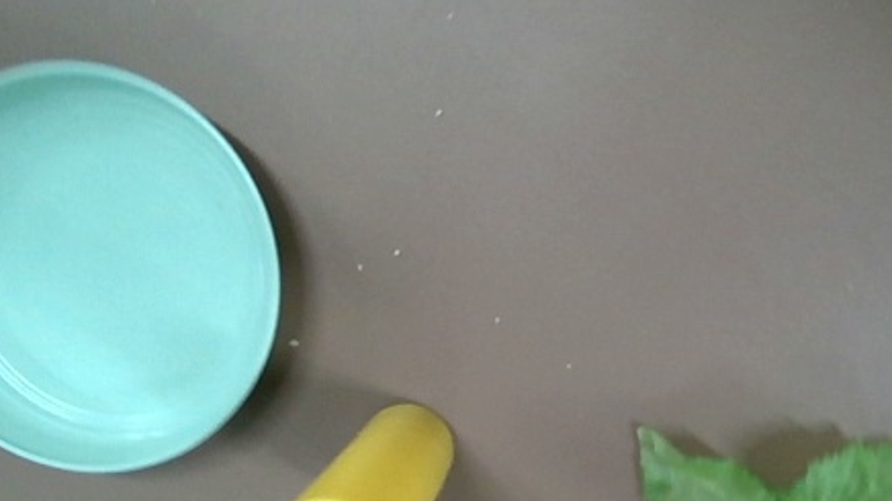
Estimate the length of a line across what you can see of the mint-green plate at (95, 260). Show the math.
Actual size ≈ 19.9 cm
Edges: (93, 64), (93, 471)
Size in the image = 471 - 64 = 407 px
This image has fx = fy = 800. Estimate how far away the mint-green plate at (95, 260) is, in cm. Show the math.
Depth = focal length × actual size / size in the image = 800 × 19.9 / 407 = 39.1 cm
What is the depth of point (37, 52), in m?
0.392
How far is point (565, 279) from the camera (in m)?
0.393
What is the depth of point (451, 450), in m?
0.401
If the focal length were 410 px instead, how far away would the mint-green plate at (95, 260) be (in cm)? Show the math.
Depth = focal length × actual size / size in the image = 410 × 19.9 / 407 = 20.0 cm
